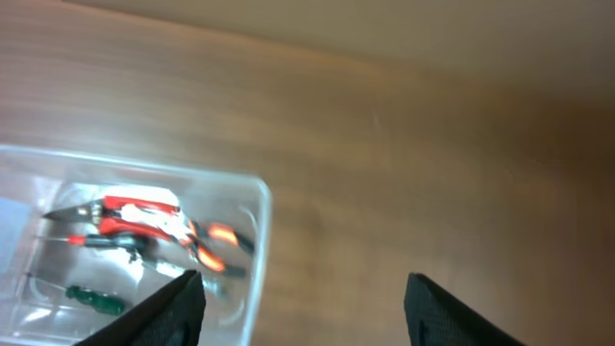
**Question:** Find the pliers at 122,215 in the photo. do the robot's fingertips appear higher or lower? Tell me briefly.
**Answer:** In the photo, the robot's fingertips appear lower than the pliers at 122,215.

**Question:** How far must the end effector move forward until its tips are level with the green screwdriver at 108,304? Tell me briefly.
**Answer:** The green screwdriver at 108,304: 20.3 centimeters.

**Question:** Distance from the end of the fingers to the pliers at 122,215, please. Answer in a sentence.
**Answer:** I'd put it at 38.9 centimeters.

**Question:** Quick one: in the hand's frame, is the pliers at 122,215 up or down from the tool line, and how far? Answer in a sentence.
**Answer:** Move 14.8 centimeters down.

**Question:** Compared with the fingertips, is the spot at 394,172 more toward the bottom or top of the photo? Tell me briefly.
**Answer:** The spot at 394,172 is closer to the top edge than the fingertips.

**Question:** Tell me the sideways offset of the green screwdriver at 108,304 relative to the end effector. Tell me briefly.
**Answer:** 24.2 centimeters left, roughly.

